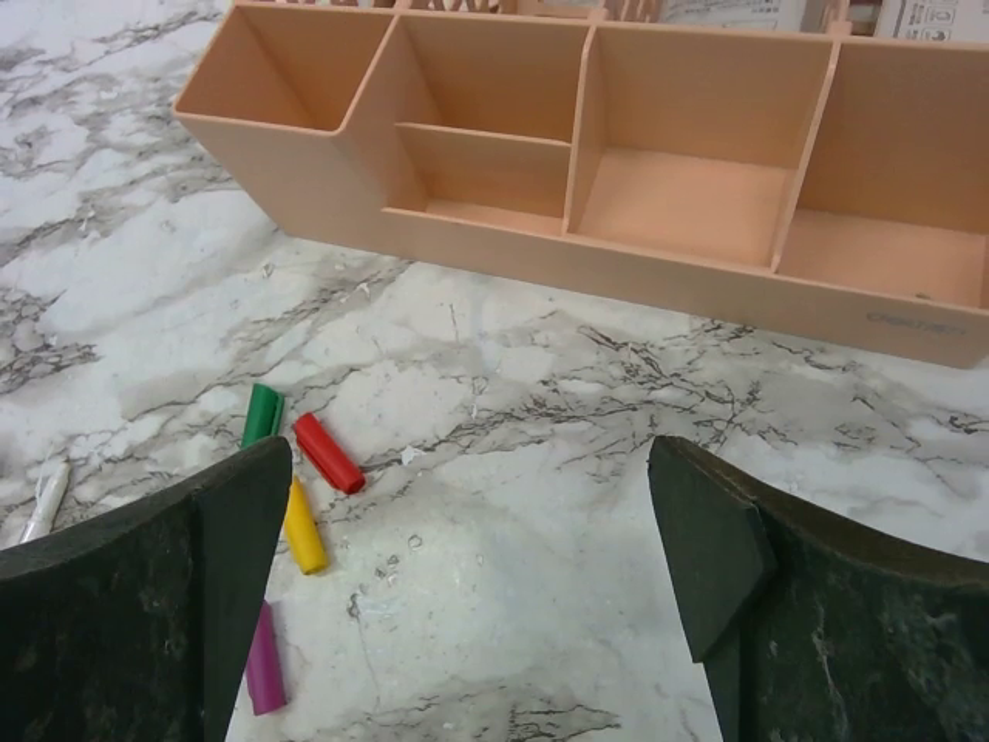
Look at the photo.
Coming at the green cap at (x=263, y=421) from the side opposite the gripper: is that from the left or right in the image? left
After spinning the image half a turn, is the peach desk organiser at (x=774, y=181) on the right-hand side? no
